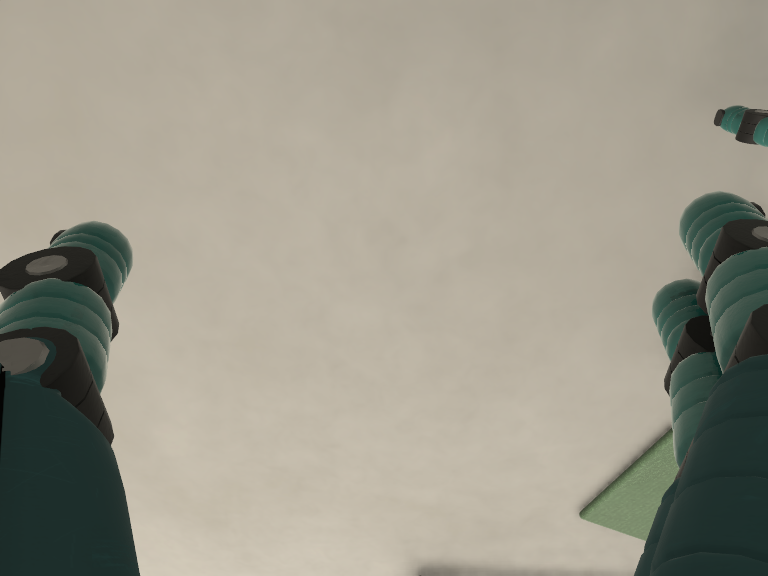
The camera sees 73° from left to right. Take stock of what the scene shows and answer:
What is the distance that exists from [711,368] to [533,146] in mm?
378

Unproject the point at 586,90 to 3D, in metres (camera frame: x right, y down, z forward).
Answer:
(0.164, -0.160, 0.419)

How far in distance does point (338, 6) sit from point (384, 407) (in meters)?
0.424

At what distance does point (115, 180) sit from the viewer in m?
0.481

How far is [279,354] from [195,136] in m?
0.249

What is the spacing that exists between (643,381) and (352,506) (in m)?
0.417

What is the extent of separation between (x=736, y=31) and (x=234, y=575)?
3.093 ft

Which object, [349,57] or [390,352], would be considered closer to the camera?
[349,57]

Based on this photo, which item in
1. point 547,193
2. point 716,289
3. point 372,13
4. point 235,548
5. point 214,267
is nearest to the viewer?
point 716,289

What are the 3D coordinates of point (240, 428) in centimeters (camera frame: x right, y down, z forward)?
(-18.1, 17.7, 65.0)

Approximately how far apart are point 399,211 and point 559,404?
1.001 ft

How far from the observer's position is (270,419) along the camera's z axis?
0.639 metres

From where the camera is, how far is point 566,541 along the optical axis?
2.427ft

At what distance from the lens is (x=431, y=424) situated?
0.629 m

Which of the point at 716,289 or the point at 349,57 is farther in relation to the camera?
the point at 349,57

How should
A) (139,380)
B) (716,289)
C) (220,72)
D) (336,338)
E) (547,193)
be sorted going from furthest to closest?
(139,380) → (336,338) → (547,193) → (220,72) → (716,289)

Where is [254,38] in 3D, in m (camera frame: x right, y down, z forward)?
(-0.103, -0.199, 0.411)

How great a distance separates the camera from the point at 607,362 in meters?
0.565

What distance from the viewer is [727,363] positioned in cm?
8.0

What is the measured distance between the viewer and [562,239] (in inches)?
19.28

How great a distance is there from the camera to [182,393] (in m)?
0.623

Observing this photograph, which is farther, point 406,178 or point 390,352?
point 390,352

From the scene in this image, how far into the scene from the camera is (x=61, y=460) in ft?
0.211
